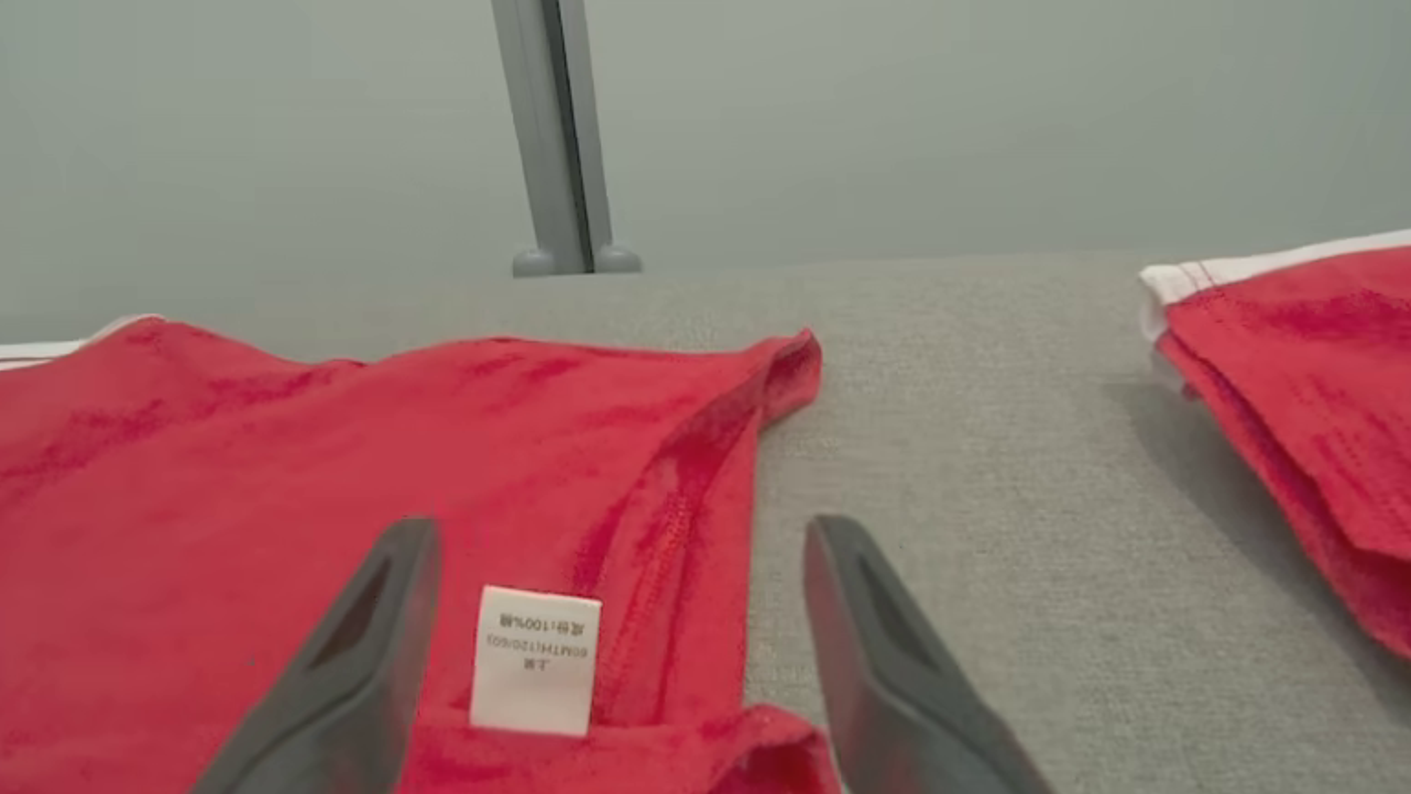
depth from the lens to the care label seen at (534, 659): 0.192 m.
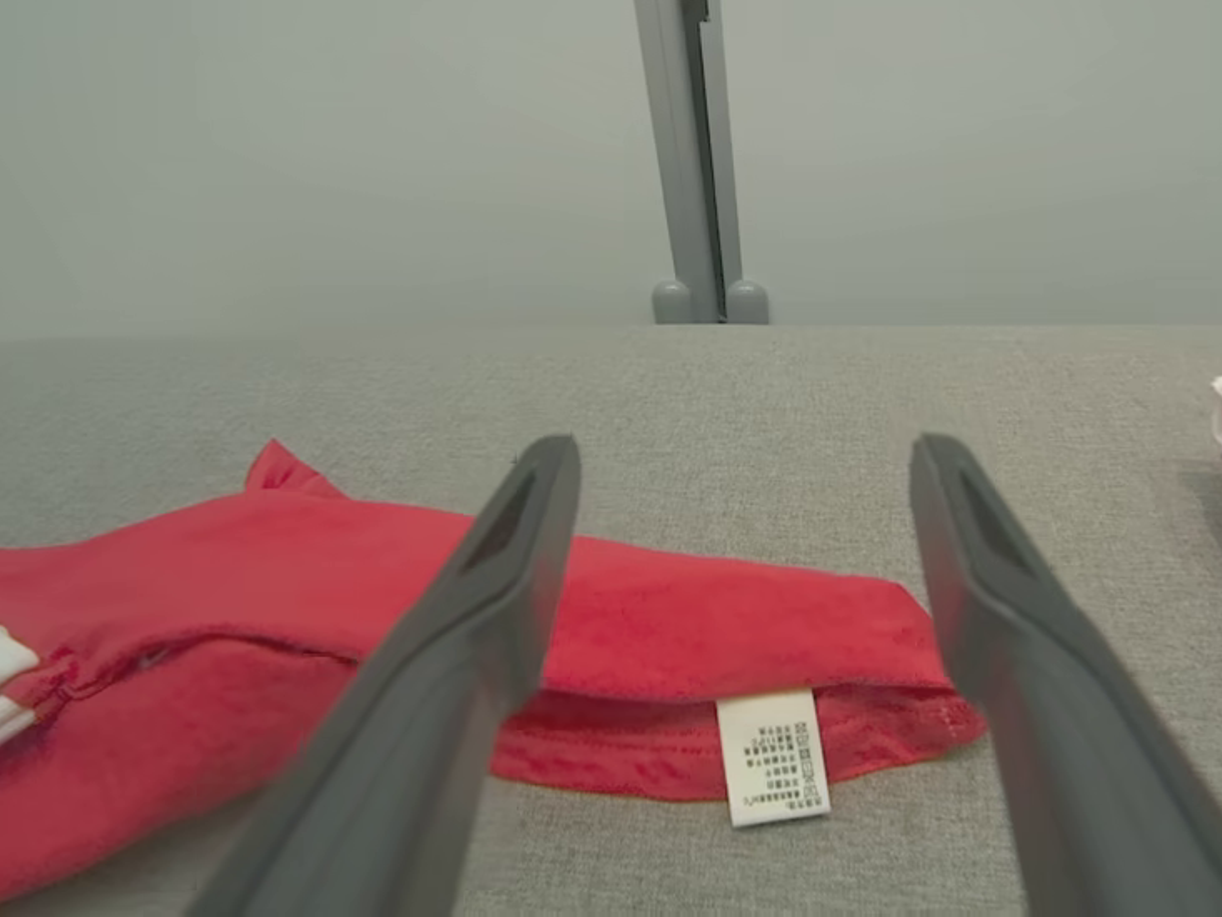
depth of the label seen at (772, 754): 0.210 m.
